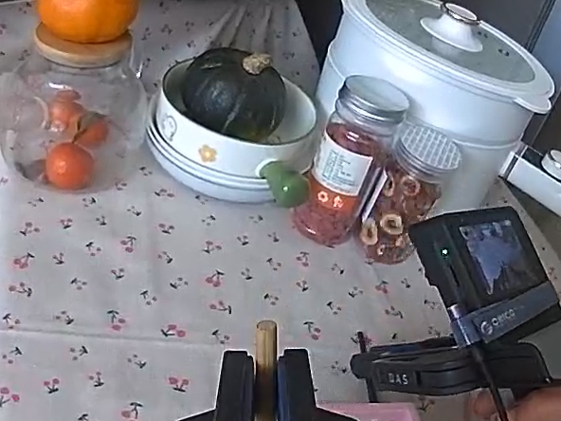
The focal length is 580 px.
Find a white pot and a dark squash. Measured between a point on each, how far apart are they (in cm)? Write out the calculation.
White pot: at (471, 83), depth: about 47.1 cm
Dark squash: at (234, 92), depth: about 50.5 cm
Gap in the image plane: about 20.5 cm
Depth gap = 50.5 - 47.1 = 3.4 cm
Distance = sqrt(gap in the image plane^2 + depth gap^2) = sqrt(20.5^2 + 3.4^2) = 20.8 cm
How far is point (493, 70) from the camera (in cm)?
51.2
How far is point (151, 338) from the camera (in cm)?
40.2
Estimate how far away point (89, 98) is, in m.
0.47
